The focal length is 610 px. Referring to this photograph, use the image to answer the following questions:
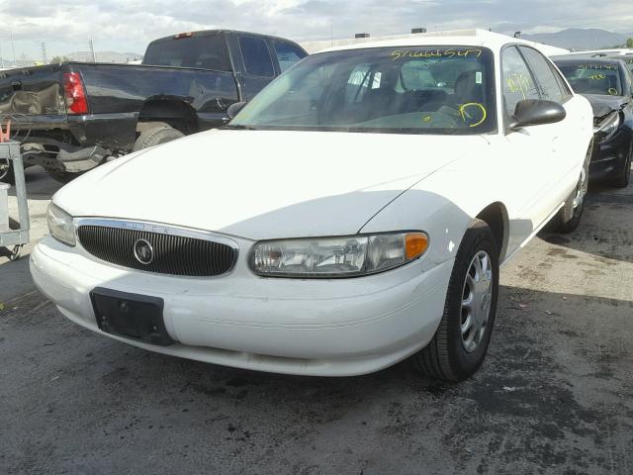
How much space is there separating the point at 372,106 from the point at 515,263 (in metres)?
1.91

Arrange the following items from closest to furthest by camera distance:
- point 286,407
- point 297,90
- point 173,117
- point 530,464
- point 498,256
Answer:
point 530,464, point 286,407, point 498,256, point 297,90, point 173,117

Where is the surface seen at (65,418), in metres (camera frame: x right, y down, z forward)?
(-1.08, 0.77, 2.60)

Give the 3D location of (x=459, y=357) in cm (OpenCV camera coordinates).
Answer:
(62, 52, 263)

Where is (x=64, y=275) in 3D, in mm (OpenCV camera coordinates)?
(-1085, 164, 2615)

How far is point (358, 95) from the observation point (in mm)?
3613

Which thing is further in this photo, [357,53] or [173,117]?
[173,117]

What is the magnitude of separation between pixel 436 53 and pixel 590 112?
239 centimetres

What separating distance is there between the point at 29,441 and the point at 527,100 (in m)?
2.97

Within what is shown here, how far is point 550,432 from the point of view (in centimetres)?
241

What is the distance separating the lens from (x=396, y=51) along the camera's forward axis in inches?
148

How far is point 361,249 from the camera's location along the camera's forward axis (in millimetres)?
2201

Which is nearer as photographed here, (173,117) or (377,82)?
(377,82)

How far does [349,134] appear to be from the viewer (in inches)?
128

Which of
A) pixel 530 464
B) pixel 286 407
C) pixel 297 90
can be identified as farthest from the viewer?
pixel 297 90

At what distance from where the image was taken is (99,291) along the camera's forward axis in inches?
96.9

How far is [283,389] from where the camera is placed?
2797mm

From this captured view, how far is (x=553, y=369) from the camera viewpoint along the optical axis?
115 inches

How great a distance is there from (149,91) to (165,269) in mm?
4441

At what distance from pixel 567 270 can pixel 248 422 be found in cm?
288

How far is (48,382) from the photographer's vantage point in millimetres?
2918

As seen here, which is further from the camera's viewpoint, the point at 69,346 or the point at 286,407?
the point at 69,346

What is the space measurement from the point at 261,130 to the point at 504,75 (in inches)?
57.3
